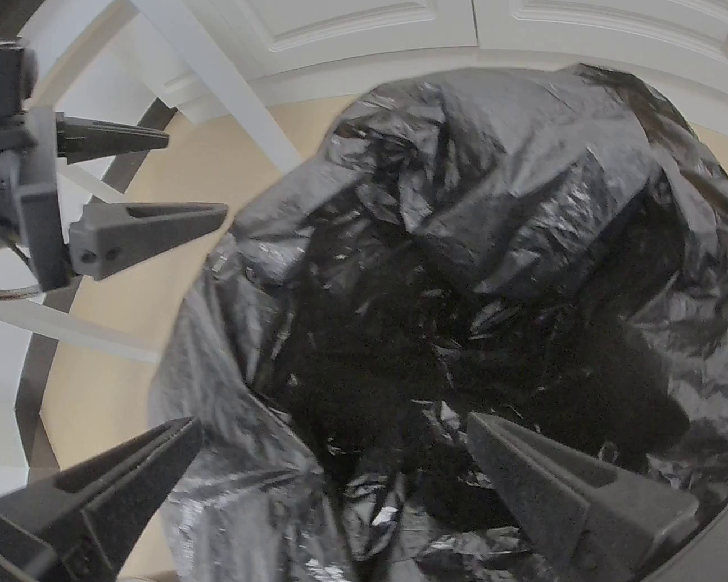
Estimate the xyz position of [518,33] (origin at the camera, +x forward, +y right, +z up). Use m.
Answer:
(0.283, 0.217, 0.335)

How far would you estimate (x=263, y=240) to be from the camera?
109 mm

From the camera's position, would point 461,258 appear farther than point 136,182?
No

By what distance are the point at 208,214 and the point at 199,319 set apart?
0.165 ft

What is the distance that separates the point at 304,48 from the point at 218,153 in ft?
1.065

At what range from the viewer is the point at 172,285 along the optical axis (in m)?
0.483

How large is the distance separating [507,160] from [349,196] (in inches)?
2.28

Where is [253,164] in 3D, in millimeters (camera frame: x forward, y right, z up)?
(524, -216, 252)

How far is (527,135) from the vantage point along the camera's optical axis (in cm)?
8.4

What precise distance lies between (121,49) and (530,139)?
0.863 meters

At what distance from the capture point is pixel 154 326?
465 millimetres

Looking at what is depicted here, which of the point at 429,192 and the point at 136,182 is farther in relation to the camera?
the point at 136,182

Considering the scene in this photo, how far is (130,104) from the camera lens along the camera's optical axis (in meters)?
0.645

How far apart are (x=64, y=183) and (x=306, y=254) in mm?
997

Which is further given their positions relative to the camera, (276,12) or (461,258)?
(276,12)

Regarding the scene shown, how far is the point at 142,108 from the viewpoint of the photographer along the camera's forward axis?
687 millimetres

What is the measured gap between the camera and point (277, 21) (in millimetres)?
349

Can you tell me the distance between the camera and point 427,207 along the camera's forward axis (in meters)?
0.107

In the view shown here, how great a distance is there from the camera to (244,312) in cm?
11.1

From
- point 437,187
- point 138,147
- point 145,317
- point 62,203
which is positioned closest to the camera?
point 437,187

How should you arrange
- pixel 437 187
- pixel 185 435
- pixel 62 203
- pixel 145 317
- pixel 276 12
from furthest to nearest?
pixel 62 203, pixel 145 317, pixel 276 12, pixel 437 187, pixel 185 435

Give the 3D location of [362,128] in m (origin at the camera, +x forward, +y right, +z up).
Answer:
(0.101, 0.001, 0.061)

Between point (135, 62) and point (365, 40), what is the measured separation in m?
0.585
